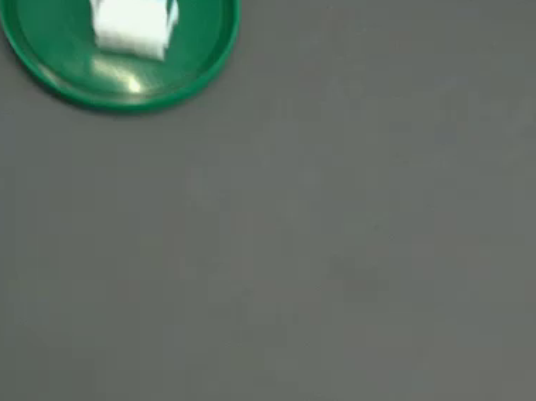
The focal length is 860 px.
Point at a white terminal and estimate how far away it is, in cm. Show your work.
Location: (135, 19)
Edges: (92, 23), (173, 23)
Size in pixels = 173 − 92 = 81 px
Actual size ≈ 2.9 cm
Distance from the camera = focal length × actual size / size in pixels = 860 × 2.9 / 81 = 30.8 cm
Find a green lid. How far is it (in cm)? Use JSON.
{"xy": [60, 55], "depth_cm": 31.4}
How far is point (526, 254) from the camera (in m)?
0.331
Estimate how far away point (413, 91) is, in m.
0.340
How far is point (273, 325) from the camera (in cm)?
30.6
